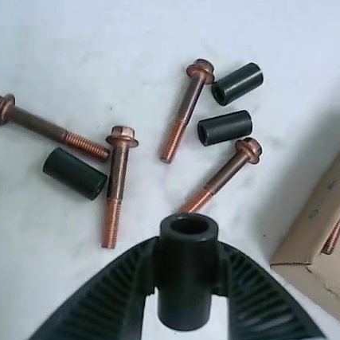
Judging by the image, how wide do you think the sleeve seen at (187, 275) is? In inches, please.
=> About 0.9 inches across.
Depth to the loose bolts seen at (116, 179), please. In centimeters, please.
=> Its depth is about 22.2 centimeters.
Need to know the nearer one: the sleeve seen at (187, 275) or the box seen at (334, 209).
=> the sleeve
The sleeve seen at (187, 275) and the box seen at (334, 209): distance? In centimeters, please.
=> The distance is about 11.9 centimeters.
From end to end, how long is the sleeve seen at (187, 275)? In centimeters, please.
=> About 4.2 centimeters.
